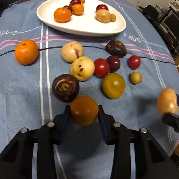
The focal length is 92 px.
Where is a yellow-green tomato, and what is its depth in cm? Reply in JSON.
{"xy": [113, 85], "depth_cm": 13.1}
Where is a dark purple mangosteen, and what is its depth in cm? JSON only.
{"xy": [65, 87], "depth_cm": 12.8}
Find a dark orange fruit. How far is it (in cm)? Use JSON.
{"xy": [84, 111], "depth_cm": 10.0}
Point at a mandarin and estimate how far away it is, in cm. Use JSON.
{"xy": [26, 52], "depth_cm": 12.2}
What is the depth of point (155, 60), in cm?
22.0
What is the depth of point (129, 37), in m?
0.23
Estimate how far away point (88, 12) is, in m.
0.23
